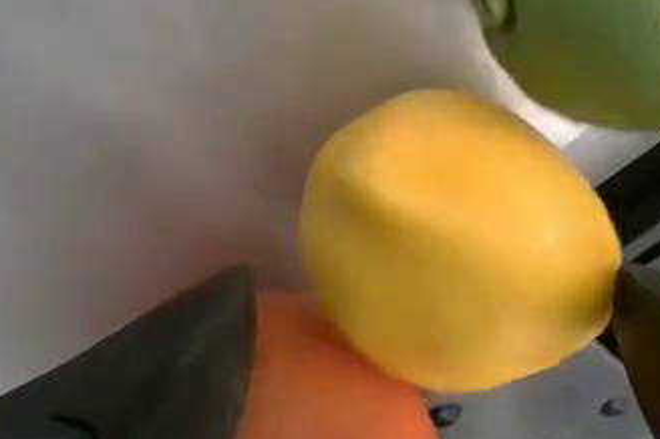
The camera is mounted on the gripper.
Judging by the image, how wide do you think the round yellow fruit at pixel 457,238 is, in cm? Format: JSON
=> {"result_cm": 4.5}
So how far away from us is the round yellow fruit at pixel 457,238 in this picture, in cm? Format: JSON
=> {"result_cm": 9.4}
